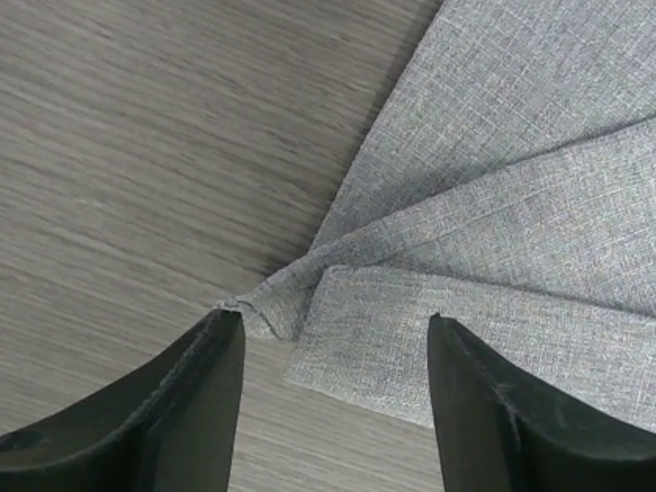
From the wrist camera, does the cloth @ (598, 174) show up left or right of the gripper?
A. left
B. right
B.
Project the fingertip-to-cloth vector onto the approach axis: how long is it?
A. 2.5 centimeters
B. 5.0 centimeters
C. 10.3 centimeters
B.
